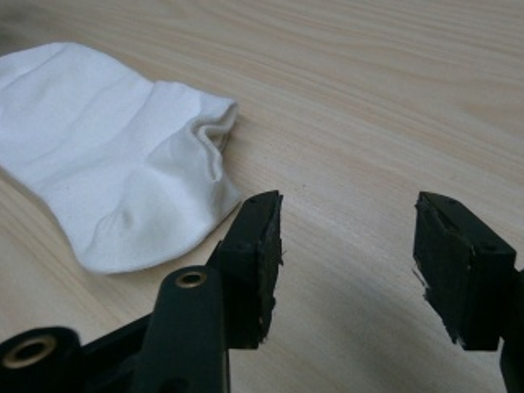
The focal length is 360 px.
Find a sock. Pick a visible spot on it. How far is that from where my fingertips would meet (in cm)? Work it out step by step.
Where the fingertips would meet: at (345, 217), depth ≈ 11.2 cm
Sock: at (107, 138), depth ≈ 17.5 cm
Forward = object depth - fingertip depth = 17.5 - 11.2 = 6.3 cm
Right of the fingertips ≈ -11.3 cm
Down from the fingertips ≈ -3.5 cm
Straight-line distance = sqrt(forward^2 + right^2 + down^2) = sqrt(6.3^2 + (-11.3)^2 + (-3.5)^2) = 13.4 cm
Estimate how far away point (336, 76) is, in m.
0.196
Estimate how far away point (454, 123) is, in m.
0.167
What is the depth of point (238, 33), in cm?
23.1
